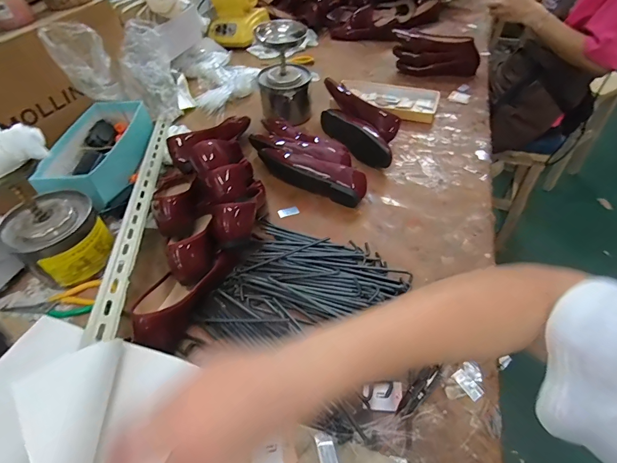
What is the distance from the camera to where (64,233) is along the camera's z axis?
0.598 m

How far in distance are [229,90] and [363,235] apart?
1.985 feet

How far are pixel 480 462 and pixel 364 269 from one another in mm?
306

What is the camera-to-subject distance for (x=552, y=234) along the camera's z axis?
71.86 inches

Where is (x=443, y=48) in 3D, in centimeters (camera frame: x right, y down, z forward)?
(40.3, -54.2, 103.6)

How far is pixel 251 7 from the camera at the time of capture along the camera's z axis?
4.328 ft

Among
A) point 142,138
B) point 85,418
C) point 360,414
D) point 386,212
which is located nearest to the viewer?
point 85,418

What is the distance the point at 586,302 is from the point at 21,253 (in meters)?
0.716

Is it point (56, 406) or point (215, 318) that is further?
point (215, 318)

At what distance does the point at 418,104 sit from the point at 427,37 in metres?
0.221

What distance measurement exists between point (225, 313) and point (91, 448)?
0.776 ft

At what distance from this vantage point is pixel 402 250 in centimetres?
66.3

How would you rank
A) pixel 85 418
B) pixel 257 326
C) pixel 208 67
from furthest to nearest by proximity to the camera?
pixel 208 67 > pixel 257 326 > pixel 85 418

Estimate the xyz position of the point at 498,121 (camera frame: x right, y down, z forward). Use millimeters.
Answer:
(615, -355, 1120)

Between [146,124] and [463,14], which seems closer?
[146,124]

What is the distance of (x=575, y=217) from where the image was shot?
1.799m

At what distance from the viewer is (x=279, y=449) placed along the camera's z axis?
426mm

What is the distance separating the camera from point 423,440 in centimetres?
42.6

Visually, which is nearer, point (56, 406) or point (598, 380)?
point (598, 380)

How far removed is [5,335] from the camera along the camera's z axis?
545 mm

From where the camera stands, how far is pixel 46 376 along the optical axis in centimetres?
38.6

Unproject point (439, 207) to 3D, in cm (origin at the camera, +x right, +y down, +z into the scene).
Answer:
(27.5, -5.1, 73.1)

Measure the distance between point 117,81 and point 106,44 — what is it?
0.081 m
